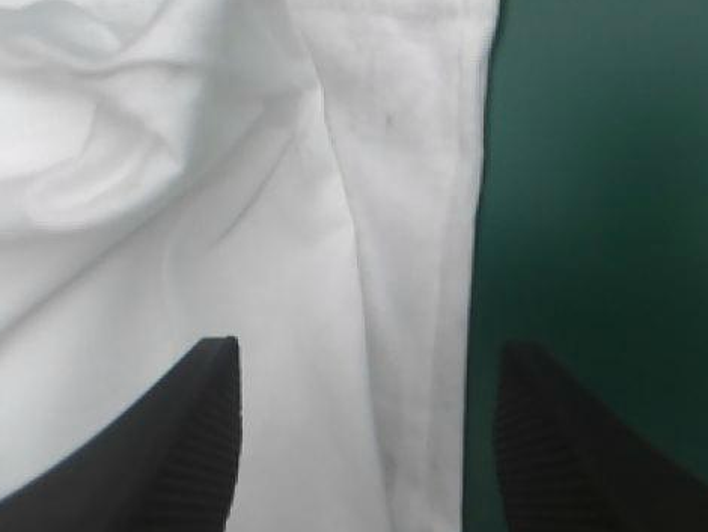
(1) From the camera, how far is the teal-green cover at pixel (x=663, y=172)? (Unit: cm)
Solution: about 14.5 centimeters
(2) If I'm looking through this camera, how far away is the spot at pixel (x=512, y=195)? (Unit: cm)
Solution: about 15.7 centimeters
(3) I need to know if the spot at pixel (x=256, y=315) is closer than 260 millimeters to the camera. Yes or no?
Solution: yes
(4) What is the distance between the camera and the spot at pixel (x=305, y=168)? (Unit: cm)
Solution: about 17.5 centimeters
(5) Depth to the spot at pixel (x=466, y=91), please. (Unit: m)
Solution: about 0.156 meters
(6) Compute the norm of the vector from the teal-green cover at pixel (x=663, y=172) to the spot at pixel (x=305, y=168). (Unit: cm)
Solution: about 7.9 centimeters
